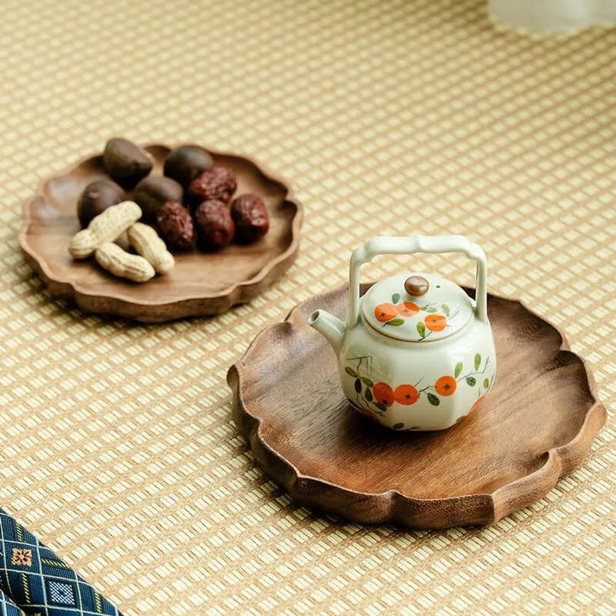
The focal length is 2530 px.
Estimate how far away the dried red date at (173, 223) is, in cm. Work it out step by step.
Edges: (175, 201), (175, 252)
True span ~ 2.8 cm
Apparent span = 252 - 201 = 51 px
Depth = focal length * true span / apparent span = 2530 * 2.8 / 51 = 138.9 cm
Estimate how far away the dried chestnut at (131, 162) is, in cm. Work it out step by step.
Edges: (105, 143), (148, 175)
True span ~ 3.0 cm
Apparent span = sqrt((148 - 105)**2 + (175 - 143)**2) = 54 px
Depth = focal length * true span / apparent span = 2530 * 3.0 / 54 = 140.6 cm
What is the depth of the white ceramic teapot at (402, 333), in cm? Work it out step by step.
Edges: (404, 237), (406, 431)
True span ~ 9.6 cm
Apparent span = sqrt((406 - 404)**2 + (431 - 237)**2) = 194 px
Depth = focal length * true span / apparent span = 2530 * 9.6 / 194 = 125.2 cm
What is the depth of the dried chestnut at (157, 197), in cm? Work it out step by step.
Edges: (142, 215), (182, 188)
True span ~ 2.7 cm
Apparent span = sqrt((182 - 142)**2 + (215 - 188)**2) = 48 px
Depth = focal length * true span / apparent span = 2530 * 2.7 / 48 = 142.3 cm
